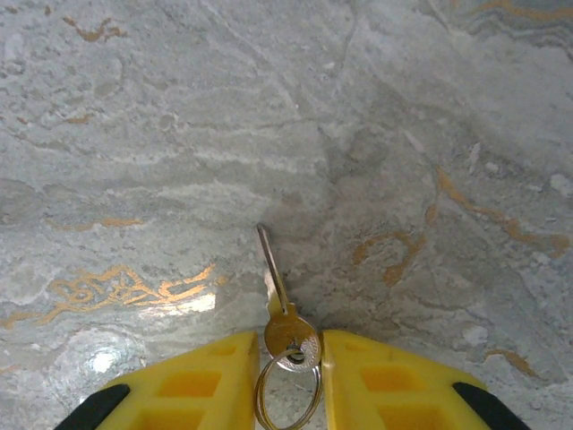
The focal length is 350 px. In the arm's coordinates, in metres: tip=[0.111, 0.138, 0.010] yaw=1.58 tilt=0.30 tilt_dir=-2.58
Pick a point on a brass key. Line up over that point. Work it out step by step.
Brass key: pixel (273, 279)
Going straight down, the gripper lands at: (291, 347)
Gap right in the image ≈ -0.004 m
Gap up in the image ≈ 0.019 m
Image right, in the arm's axes = (cos(yaw), sin(yaw)) = (cos(1.58), sin(1.58)) = (-0.009, 1.000)
Image up, in the arm's axes = (-sin(yaw), cos(yaw)) = (-1.000, -0.009)
Move = gap right * image right + gap up * image up = -0.004 * (-0.009, 1.000) + 0.019 * (-1.000, -0.009) = (-0.019, -0.004) m
New position = tip + move = (0.111, 0.138) + (-0.019, -0.004) = (0.092, 0.134) m
Length of the move = sqrt((-0.019)^2 + (-0.004)^2) = 0.019 m
Lined up before moving (within 0.02 m)? 0.019 < 0.02, so yes
